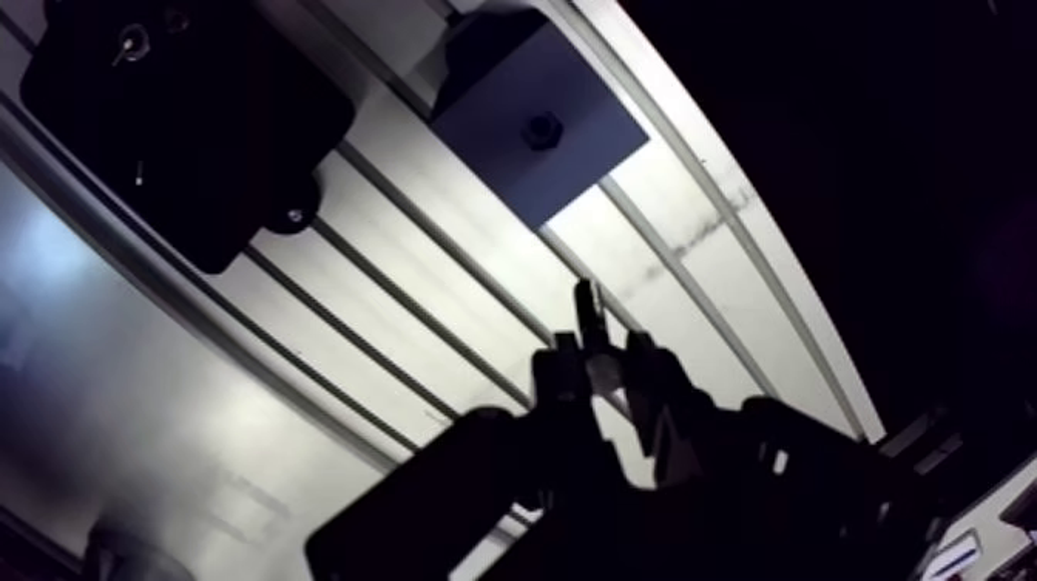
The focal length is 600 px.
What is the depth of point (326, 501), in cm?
49.2
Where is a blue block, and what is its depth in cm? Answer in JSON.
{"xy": [594, 153], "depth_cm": 27.0}
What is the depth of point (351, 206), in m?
0.357
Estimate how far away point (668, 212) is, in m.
0.362
